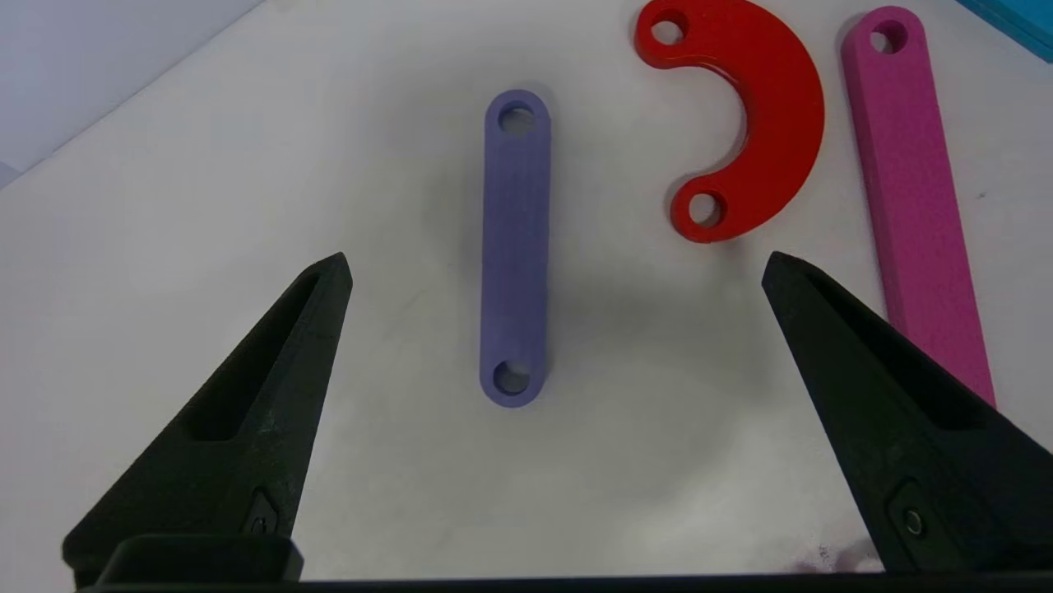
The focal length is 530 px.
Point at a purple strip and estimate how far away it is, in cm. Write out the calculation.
Position in the image: (517, 114)
Edge pixels: (512, 407), (518, 90)
Apparent size = sqrt((518 - 512)^2 + (407 - 90)^2) = 317 px
True size: about 8.8 cm
Depth = focal length * true size / apparent size = 530 * 8.8 / 317 = 14.7 cm
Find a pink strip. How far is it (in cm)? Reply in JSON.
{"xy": [930, 299], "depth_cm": 13.7}
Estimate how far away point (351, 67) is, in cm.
16.0
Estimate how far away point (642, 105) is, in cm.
15.1
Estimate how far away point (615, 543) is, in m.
0.15
